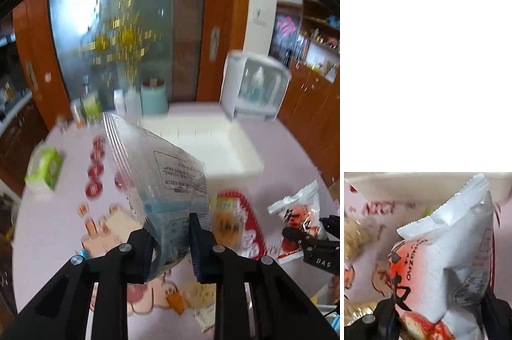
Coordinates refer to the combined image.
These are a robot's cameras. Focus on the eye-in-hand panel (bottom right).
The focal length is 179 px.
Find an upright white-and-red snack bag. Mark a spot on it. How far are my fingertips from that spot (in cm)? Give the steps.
Where the fingertips would meet: pixel (444, 287), depth ≈ 12.9 cm
Upright white-and-red snack bag: pixel (451, 265), depth ≈ 8.0 cm
Ahead = object depth − fingertip depth = 8.0 − 12.9 = -4.9 cm
Right of the fingertips ≈ 0.3 cm
Down from the fingertips ≈ -2.4 cm
Distance = √(ahead² + right² + down²) = √((-4.9)² + 0.3² + (-2.4)²) = 5.5 cm
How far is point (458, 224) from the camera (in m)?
0.084
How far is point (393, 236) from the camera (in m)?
0.316
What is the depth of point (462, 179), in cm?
25.6
